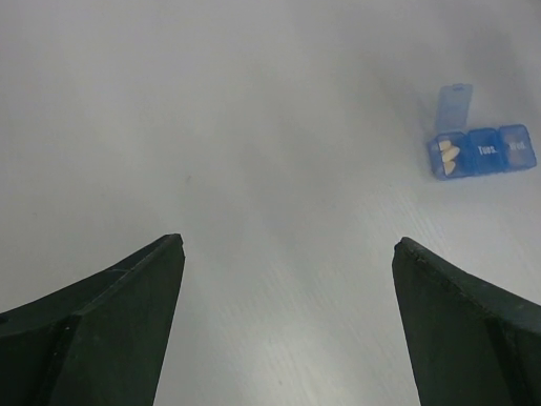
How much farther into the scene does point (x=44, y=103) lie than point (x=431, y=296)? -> 0.237 m.
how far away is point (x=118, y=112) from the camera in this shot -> 0.347 m.
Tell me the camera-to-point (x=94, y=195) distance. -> 0.334 m.
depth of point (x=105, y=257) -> 0.327 m.
